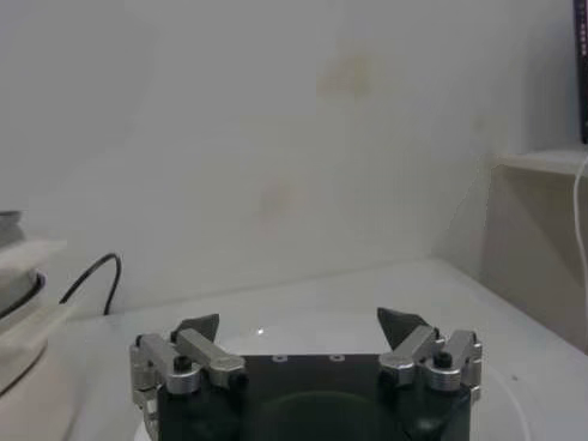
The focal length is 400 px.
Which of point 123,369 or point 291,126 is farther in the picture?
point 291,126

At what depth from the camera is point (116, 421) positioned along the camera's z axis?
0.396 m

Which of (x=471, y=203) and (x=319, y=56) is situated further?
(x=471, y=203)

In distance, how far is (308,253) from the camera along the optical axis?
67.8 cm

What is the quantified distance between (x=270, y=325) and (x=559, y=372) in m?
0.331

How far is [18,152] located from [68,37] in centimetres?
19.5

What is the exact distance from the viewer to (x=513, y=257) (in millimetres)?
723

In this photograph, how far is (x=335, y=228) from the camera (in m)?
0.674

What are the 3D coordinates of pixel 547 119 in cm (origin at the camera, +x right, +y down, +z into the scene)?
(42.6, -16.9, 67.4)

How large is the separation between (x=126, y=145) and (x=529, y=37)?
26.11 inches

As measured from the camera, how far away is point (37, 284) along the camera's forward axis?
14.45 inches

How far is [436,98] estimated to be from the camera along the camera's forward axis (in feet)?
2.121

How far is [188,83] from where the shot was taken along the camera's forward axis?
0.598 meters

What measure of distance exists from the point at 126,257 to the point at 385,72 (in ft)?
1.686

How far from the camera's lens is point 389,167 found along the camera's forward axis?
66.2 centimetres

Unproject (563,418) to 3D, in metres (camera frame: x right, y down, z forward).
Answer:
(0.219, 0.161, 0.322)

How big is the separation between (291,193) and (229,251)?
0.142 meters

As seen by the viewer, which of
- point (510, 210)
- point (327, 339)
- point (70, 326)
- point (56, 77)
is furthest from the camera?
point (510, 210)

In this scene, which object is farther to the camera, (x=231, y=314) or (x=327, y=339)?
(x=231, y=314)

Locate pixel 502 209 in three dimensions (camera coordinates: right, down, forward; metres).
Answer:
(0.364, -0.020, 0.701)

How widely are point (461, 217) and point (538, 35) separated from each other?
1.021 ft

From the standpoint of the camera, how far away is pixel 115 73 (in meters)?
0.584

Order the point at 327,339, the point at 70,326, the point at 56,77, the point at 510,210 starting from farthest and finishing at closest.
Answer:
the point at 510,210, the point at 70,326, the point at 56,77, the point at 327,339
